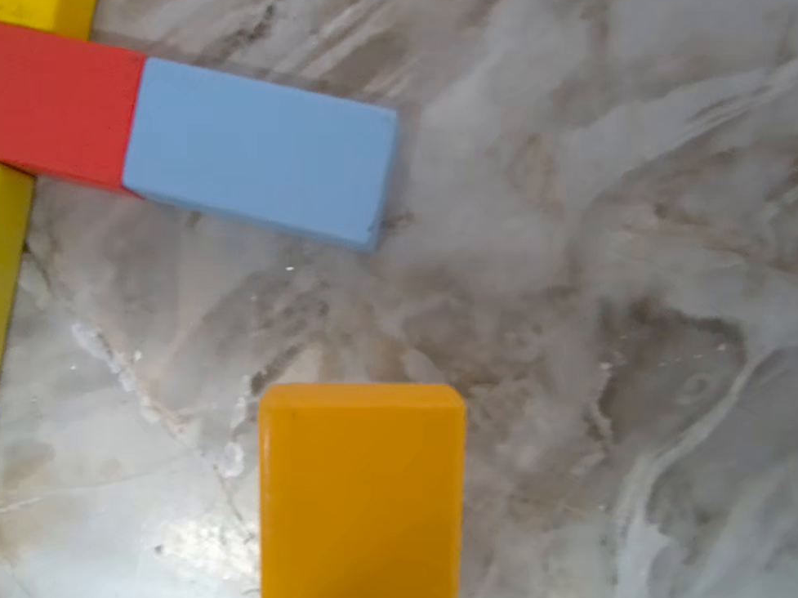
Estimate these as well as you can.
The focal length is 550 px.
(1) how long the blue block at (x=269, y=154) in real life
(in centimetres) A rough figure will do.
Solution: 6
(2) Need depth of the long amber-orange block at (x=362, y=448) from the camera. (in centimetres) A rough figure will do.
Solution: 8
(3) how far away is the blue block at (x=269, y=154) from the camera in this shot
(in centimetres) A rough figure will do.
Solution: 12
